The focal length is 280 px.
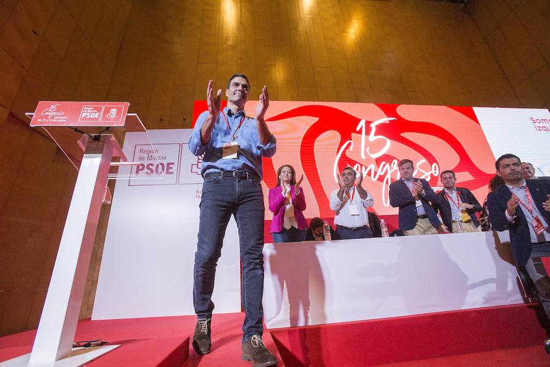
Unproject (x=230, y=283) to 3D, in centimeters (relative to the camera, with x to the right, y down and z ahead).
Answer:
(-44, 97, 270)

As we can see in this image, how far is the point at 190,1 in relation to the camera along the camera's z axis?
4.67 m

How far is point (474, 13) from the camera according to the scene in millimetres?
5309

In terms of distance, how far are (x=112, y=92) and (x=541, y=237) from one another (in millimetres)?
4588

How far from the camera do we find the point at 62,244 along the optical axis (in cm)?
94

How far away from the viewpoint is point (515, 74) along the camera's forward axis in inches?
180

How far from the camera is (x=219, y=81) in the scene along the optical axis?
3.94 metres

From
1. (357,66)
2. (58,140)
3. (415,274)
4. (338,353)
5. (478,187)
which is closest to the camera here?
(58,140)

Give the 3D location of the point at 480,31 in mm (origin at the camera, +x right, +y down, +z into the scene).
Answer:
(3844, -2847, 5195)

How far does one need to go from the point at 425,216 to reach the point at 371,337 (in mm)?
2026

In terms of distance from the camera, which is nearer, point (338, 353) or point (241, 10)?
point (338, 353)

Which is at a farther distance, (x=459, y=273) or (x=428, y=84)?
(x=428, y=84)

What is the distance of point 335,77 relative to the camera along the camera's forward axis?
423 cm

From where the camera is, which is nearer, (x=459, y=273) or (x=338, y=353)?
(x=338, y=353)

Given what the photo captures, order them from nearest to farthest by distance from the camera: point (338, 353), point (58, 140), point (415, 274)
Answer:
point (58, 140)
point (338, 353)
point (415, 274)

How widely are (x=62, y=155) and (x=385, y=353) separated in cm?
299

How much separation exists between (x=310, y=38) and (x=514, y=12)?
3510mm

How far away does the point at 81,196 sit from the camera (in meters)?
1.00

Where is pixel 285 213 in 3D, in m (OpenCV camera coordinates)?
(0.11, 0.30, 2.72)

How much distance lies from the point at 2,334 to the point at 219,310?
1504 millimetres

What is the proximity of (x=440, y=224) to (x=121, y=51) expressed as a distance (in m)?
4.78

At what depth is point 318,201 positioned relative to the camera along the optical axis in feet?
10.7

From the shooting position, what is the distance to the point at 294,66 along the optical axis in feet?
13.9
